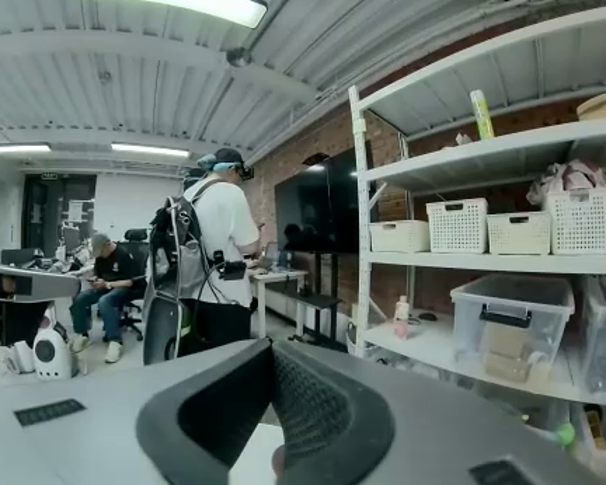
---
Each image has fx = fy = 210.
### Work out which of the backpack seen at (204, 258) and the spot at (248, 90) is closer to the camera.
Closer: the backpack seen at (204, 258)

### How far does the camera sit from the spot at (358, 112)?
Its depth is about 3.5 feet.

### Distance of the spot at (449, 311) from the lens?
4.2 feet, roughly.

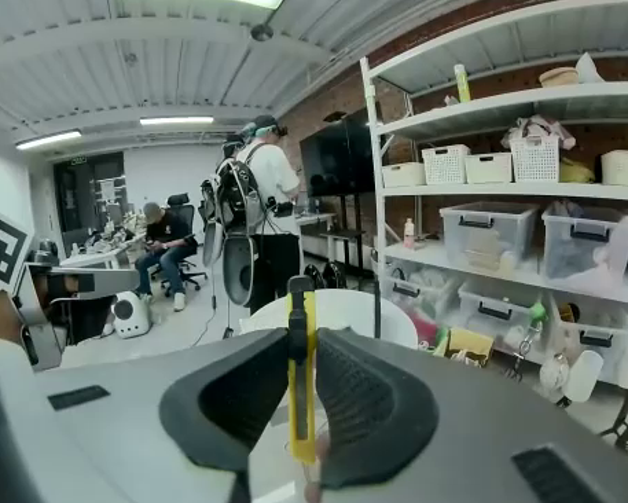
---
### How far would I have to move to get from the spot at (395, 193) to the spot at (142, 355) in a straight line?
They're about 7.4 feet apart.

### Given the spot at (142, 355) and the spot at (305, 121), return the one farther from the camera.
the spot at (305, 121)

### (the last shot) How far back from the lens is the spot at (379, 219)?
I'd say 4.7 feet.

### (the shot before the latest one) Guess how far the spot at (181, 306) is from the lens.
Its depth is about 2.5 feet.

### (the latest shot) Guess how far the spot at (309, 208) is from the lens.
Depth: 8.9 feet.

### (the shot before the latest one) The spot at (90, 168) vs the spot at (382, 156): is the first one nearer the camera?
no

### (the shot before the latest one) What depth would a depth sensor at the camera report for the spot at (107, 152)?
That's 9.1 feet.

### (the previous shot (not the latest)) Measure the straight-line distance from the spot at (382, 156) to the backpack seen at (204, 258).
It's about 5.2 feet.

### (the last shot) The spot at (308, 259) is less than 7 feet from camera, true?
no

